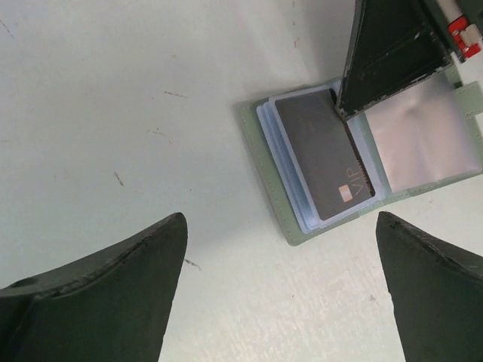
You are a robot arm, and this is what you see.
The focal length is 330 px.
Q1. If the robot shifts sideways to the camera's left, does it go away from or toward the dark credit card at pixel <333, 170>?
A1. away from

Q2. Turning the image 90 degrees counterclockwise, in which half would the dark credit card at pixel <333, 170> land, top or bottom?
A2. top

